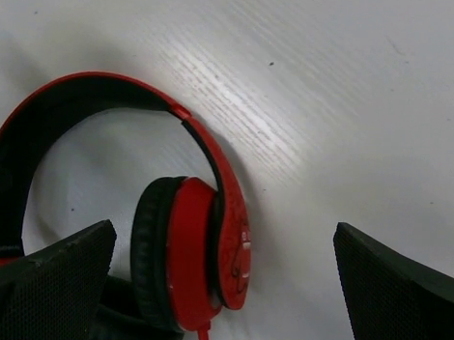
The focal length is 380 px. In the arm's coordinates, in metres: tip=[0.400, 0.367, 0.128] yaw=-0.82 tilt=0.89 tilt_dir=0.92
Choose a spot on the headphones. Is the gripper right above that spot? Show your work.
Headphones: pixel (191, 232)
Spot straight below the gripper: (264, 210)
Offset right in the image ≈ -0.025 m
Offset up in the image ≈ -0.007 m
Image right, in the arm's axes = (cos(yaw), sin(yaw)) = (cos(-0.82), sin(-0.82)) = (0.682, -0.731)
Image up, in the arm's axes = (-sin(yaw), cos(yaw)) = (0.731, 0.682)
Move = offset right × image right + offset up × image up = -0.025 × (0.682, -0.731) + (-0.007) × (0.731, 0.682) = (-0.022, 0.014) m
Target = tip + move = (0.400, 0.367) + (-0.022, 0.014) = (0.378, 0.381) m
Length of the move = √((-0.022)² + 0.014²) = 0.026 m
Lined up (within 0.02 m)? 0.026 ≥ 0.02, so no
